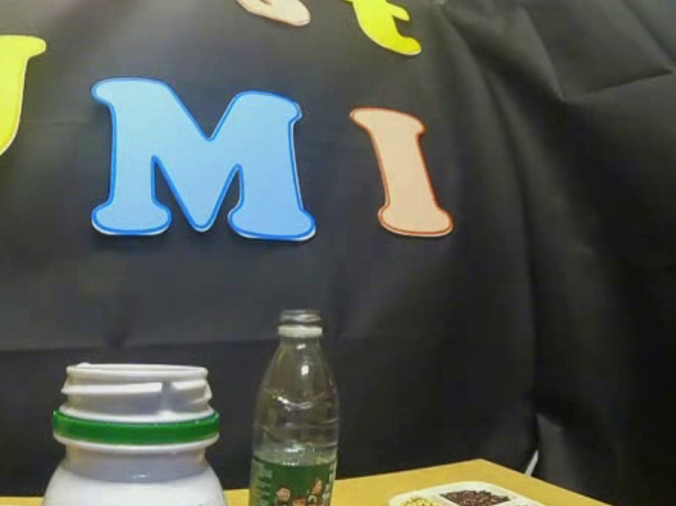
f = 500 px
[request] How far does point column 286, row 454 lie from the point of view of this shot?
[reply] roughly 0.286 m
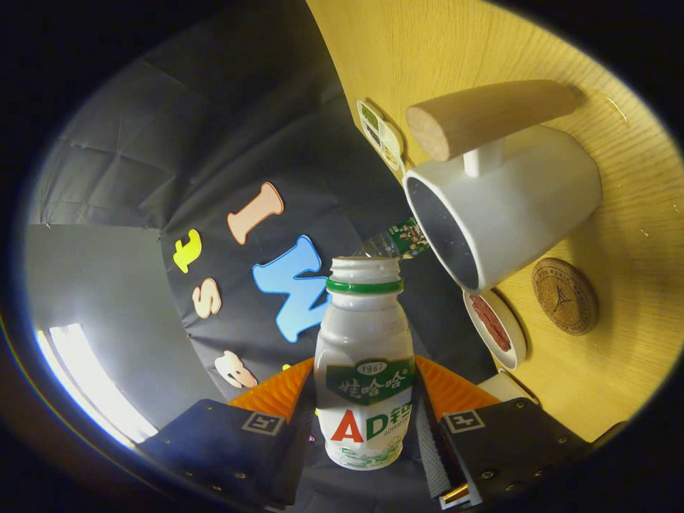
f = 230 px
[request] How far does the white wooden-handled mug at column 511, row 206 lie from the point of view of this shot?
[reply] roughly 0.065 m
